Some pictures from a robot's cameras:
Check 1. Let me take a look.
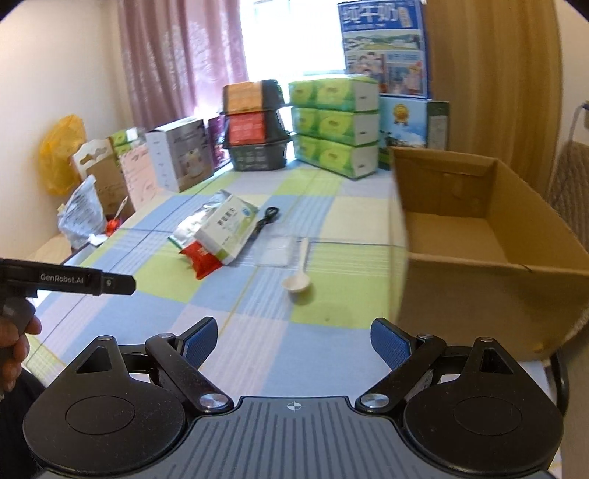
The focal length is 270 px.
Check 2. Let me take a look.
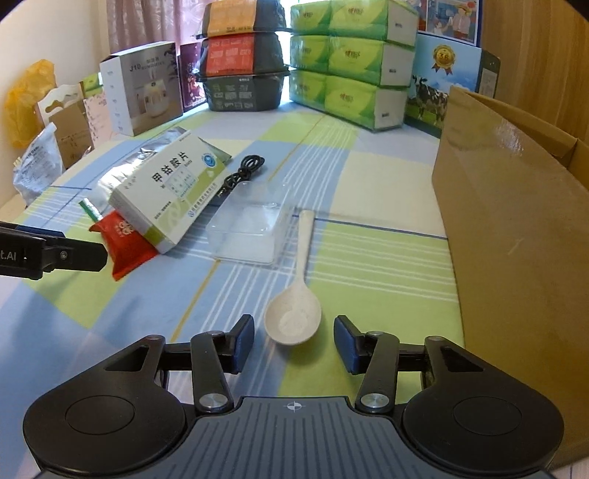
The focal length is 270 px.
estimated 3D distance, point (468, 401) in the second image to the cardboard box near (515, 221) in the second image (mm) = 112
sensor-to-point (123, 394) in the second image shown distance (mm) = 52
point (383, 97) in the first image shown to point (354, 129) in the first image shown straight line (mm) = 138
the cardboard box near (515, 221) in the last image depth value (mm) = 111
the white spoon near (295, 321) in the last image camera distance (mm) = 150
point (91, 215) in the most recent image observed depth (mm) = 216
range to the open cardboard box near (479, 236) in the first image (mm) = 414
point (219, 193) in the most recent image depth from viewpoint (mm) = 270
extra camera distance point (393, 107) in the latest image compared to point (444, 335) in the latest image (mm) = 256
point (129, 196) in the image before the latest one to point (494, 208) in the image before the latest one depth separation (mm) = 780
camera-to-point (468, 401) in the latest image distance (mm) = 49
